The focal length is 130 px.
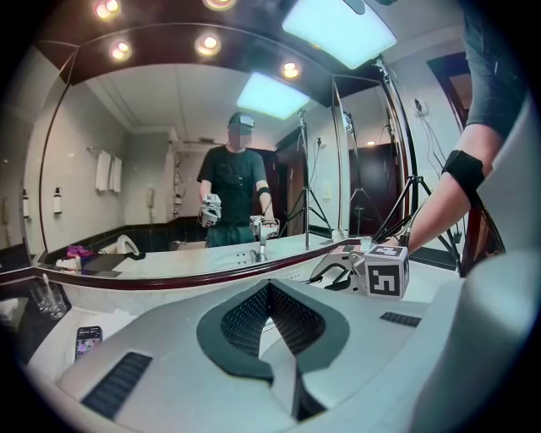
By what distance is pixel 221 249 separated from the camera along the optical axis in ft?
2.809

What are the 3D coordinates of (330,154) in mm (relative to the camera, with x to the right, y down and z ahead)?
(537, -523, 983)

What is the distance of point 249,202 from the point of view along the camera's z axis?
3.188 feet

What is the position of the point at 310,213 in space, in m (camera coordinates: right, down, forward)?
(0.419, -0.010, 1.245)

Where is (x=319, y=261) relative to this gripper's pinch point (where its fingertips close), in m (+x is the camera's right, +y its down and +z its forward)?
(0.203, 0.146, 0.389)

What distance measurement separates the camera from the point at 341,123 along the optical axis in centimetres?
84.6

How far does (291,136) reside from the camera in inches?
65.42

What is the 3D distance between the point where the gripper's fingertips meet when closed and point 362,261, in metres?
0.168

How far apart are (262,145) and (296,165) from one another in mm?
646

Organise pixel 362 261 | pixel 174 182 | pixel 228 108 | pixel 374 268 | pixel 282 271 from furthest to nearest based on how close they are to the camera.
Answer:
pixel 174 182, pixel 228 108, pixel 282 271, pixel 362 261, pixel 374 268

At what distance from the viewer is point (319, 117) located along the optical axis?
1.022m

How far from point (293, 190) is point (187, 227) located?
190.4 cm

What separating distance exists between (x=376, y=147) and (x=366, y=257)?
96.5 cm

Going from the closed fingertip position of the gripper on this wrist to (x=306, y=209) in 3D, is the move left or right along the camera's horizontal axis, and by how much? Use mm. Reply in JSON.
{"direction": "right", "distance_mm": 218}

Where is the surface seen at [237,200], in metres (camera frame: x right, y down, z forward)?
(-0.233, -0.106, 0.913)

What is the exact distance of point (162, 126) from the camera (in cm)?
118.3

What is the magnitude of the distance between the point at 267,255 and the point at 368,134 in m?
1.134

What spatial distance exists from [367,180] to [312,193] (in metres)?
0.420

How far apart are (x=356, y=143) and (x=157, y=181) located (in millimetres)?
2111

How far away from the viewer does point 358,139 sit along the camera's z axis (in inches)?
30.28

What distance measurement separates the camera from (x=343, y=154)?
88.0cm

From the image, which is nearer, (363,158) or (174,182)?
(363,158)

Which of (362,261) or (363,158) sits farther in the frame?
(363,158)

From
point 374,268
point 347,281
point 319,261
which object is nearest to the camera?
point 374,268

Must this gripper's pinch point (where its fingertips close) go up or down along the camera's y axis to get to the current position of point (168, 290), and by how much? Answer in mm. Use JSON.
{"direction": "down", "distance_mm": 153}

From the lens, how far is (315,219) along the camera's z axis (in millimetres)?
1188

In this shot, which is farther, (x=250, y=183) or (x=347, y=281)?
(x=250, y=183)
